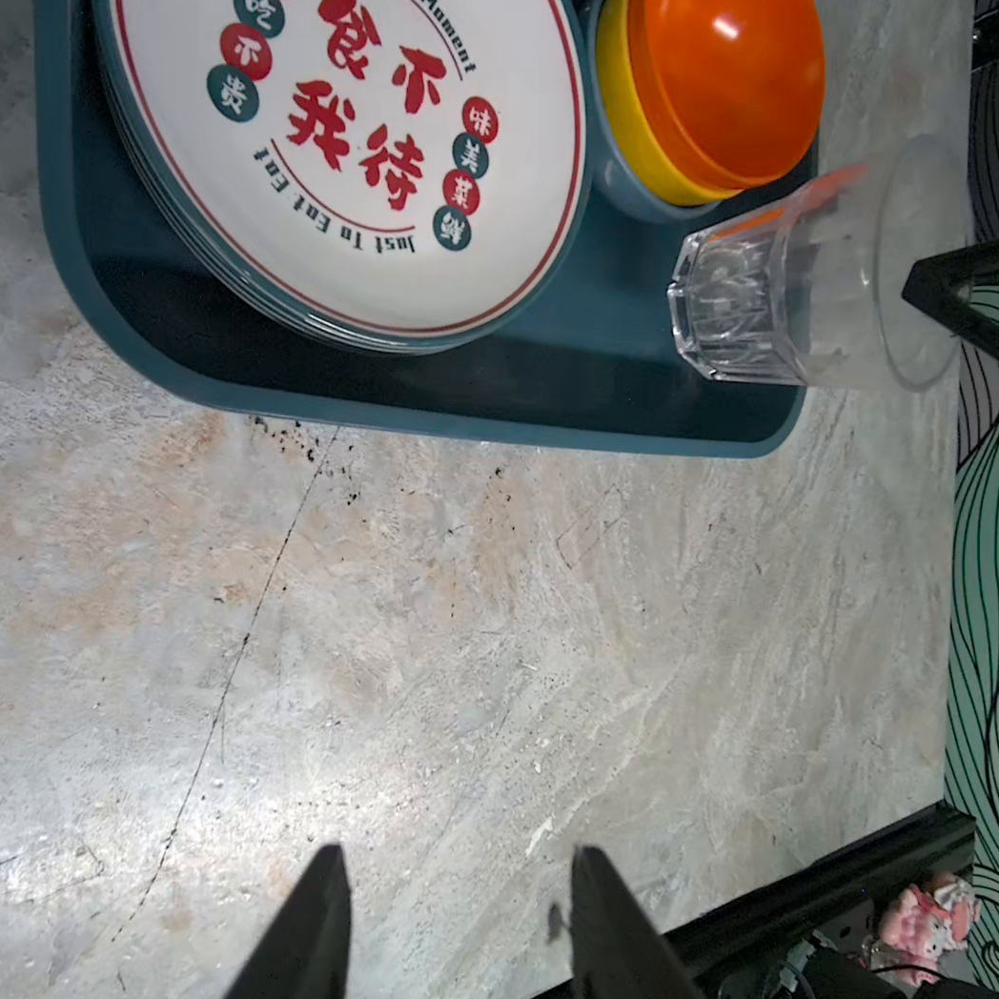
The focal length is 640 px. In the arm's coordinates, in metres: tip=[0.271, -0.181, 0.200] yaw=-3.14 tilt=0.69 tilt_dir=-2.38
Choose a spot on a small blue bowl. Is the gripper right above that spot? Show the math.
Small blue bowl: at (615, 179)
Going straight down, the gripper lands at: (202, 640)
Offset right in the image ≈ 0.183 m
Offset up in the image ≈ 0.200 m
Image right, in the arm's axes = (cos(yaw), sin(yaw)) = (cos(-3.14), sin(-3.14)) = (-1.000, -0.002)
Image up, in the arm's axes = (-sin(yaw), cos(yaw)) = (0.002, -1.000)
Move = offset right · image right + offset up · image up = 0.183 · (-1.000, -0.002) + 0.200 · (0.002, -1.000) = (-0.183, -0.200) m
Goal = tip + move = (0.271, -0.181) + (-0.183, -0.200) = (0.088, -0.381) m
Distance to move = √((-0.183)² + (-0.200)²) = 0.271 m
Lined up (within 0.02 m)? 0.271 ≥ 0.02, so no
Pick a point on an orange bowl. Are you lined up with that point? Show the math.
Orange bowl: at (723, 1)
Going straight down, the gripper lands at: (202, 640)
Offset right in the image ≈ 0.219 m
Offset up in the image ≈ 0.275 m
Image right, in the arm's axes = (cos(yaw), sin(yaw)) = (cos(-3.14), sin(-3.14)) = (-1.000, -0.002)
Image up, in the arm's axes = (-sin(yaw), cos(yaw)) = (0.002, -1.000)
Move = offset right · image right + offset up · image up = 0.219 · (-1.000, -0.002) + 0.275 · (0.002, -1.000) = (-0.218, -0.275) m
Goal = tip + move = (0.271, -0.181) + (-0.218, -0.275) = (0.053, -0.456) m
Distance to move = √((-0.218)² + (-0.275)²) = 0.351 m
Lined up (within 0.02 m)? 0.351 ≥ 0.02, so no
